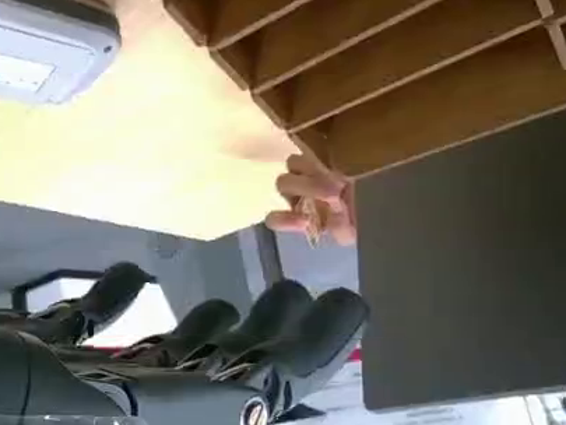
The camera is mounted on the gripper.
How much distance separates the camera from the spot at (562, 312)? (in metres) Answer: It's about 0.277 metres away.
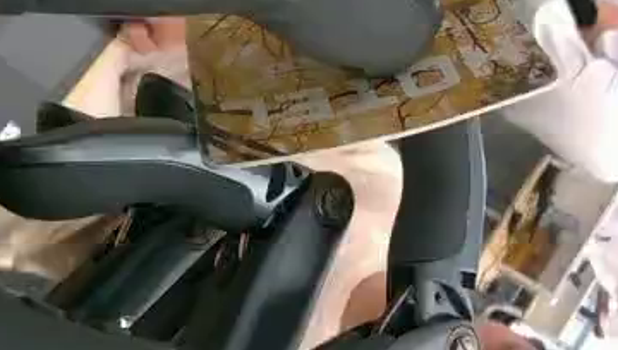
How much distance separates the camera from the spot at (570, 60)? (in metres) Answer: It's about 1.875 metres away.
